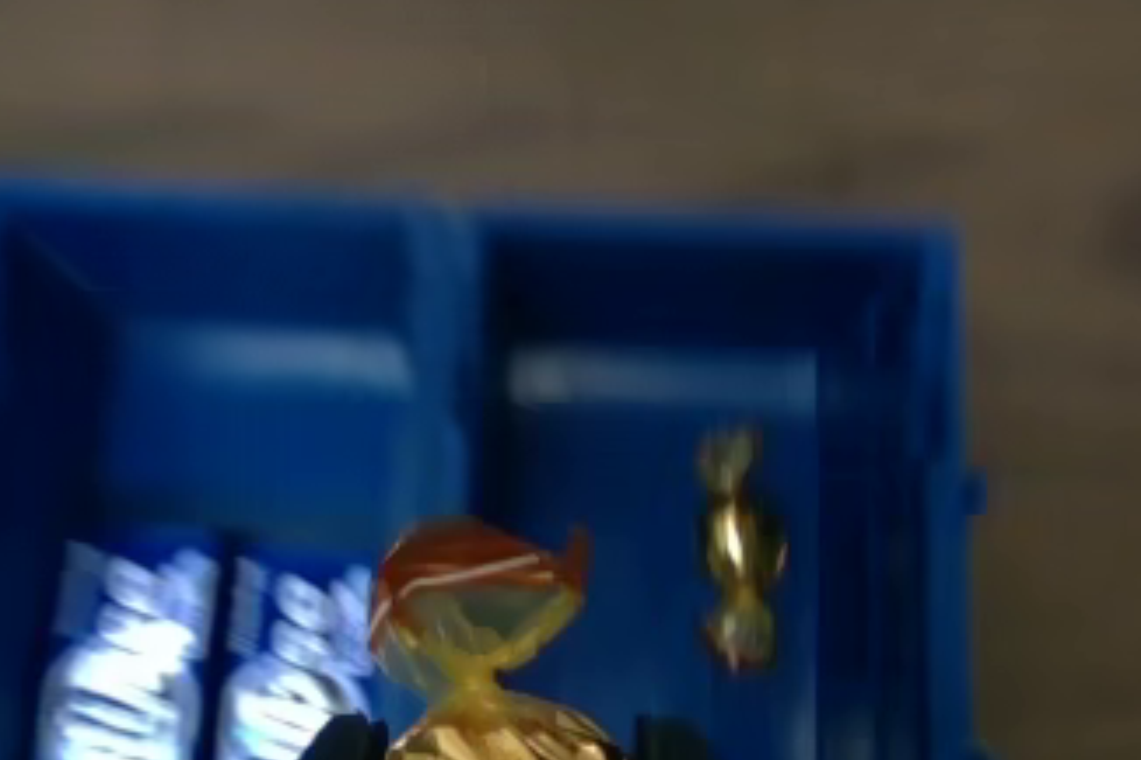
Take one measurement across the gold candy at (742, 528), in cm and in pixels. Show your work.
Actual span ≈ 5.9 cm
Opposite edges: (738, 428), (748, 666)
Span in the image = √((748 − 738)² + (666 − 428)²) = 238 px
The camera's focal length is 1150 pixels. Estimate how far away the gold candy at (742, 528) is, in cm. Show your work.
Distance = focal length × actual span / span in the image = 1150 × 5.9 / 238 = 28.5 cm
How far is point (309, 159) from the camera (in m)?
0.318
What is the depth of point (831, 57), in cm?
32.8
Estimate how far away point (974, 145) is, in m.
0.322
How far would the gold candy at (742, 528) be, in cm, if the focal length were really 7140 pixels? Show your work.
Distance = focal length × actual span / span in the image = 7140 × 5.9 / 238 = 177.0 cm
